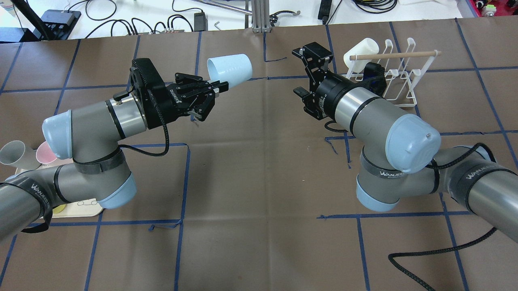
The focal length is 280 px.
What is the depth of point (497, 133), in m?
0.860
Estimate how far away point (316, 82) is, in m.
0.541
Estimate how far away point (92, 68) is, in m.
1.045
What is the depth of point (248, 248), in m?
0.757
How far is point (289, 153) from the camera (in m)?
0.862
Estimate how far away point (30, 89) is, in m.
1.032
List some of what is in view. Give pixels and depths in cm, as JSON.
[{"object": "black power adapter", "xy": [200, 22], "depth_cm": 120.3}, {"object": "grey cup", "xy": [14, 153], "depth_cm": 85.8}, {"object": "aluminium frame post", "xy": [260, 8], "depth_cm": 97.0}]
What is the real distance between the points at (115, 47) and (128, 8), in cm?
31.0
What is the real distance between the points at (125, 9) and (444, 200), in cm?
144.9
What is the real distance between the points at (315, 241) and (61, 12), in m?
1.436
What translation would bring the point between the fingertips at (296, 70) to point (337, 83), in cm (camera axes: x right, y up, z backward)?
5.4, -5.6, 12.9
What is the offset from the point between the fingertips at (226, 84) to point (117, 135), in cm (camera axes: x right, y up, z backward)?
-17.8, -11.3, 11.0
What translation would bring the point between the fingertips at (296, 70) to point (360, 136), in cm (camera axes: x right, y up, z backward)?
7.9, -15.0, 17.0
